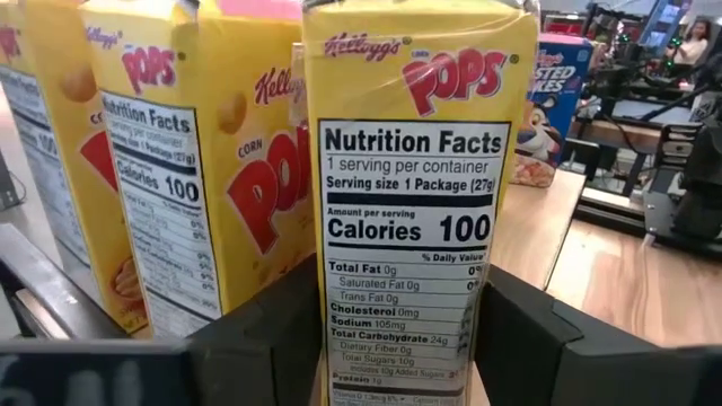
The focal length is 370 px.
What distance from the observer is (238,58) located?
0.286 ft

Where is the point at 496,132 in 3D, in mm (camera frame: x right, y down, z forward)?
(24, -13, 66)

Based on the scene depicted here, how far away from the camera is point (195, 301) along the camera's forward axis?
4.34 inches

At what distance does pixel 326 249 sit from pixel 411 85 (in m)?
0.037

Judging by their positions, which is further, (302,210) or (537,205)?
(537,205)

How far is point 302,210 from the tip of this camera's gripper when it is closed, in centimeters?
4.0

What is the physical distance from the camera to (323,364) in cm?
8.9

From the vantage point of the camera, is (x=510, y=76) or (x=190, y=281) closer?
(x=510, y=76)

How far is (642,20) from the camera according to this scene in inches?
94.97

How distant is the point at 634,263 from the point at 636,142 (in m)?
1.145

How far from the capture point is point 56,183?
0.120 metres

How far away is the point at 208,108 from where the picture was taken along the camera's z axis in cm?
8.4

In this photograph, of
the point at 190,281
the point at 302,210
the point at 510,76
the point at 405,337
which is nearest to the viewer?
the point at 510,76

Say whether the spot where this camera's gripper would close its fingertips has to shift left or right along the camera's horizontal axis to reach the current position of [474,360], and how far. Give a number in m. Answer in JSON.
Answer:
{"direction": "right", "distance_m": 0.018}

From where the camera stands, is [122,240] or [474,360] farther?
[122,240]

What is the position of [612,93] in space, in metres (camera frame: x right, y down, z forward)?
(1.007, -0.457, 1.465)

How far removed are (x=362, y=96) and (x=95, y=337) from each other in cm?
10.7

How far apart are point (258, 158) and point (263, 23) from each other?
0.035 meters

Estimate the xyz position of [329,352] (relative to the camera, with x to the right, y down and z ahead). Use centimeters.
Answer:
(-0.8, 3.5, 8.7)

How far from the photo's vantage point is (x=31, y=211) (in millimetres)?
2132

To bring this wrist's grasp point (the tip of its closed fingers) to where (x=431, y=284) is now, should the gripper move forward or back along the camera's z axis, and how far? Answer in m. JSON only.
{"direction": "back", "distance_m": 0.031}

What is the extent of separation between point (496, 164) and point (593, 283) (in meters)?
0.482

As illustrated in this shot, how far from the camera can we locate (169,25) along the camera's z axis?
76mm

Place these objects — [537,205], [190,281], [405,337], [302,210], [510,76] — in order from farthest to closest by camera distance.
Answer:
[537,205] → [302,210] → [190,281] → [405,337] → [510,76]

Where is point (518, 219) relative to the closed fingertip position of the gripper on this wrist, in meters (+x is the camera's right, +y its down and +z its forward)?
(0.104, -0.009, 0.159)

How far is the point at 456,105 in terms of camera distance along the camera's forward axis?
6.4 cm

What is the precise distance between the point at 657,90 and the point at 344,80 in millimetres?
3207
